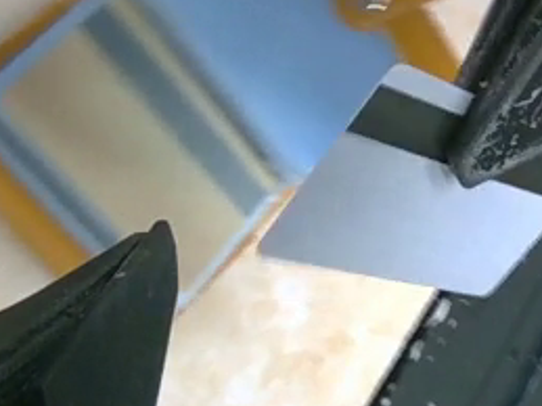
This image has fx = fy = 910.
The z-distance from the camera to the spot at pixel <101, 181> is 30 centimeters.
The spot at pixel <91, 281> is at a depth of 12 centimeters.
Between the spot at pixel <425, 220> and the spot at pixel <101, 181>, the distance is 12 centimeters.
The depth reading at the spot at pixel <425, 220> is 21 centimeters.
